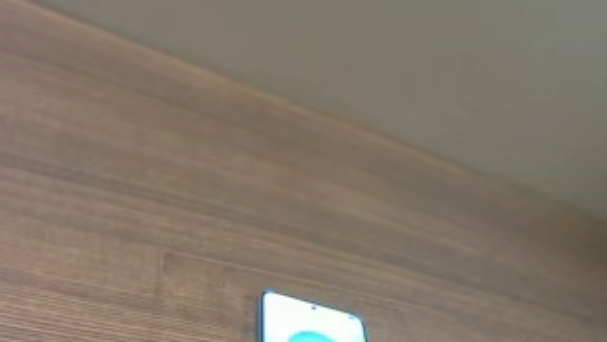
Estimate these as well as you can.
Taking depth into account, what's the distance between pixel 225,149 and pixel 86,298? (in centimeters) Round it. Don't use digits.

twenty centimetres

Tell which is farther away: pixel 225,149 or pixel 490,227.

pixel 490,227

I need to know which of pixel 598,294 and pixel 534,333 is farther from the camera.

pixel 598,294

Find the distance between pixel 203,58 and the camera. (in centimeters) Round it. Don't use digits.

sixty-one centimetres

